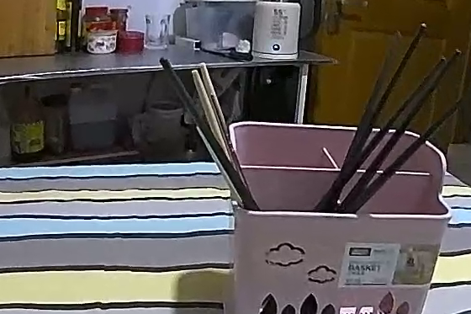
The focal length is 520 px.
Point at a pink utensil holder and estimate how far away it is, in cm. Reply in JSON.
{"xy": [317, 284], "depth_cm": 34.2}
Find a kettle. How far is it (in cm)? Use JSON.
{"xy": [279, 34], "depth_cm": 147.5}
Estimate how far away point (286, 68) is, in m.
1.748
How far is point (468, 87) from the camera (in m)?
3.377
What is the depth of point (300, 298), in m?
0.345
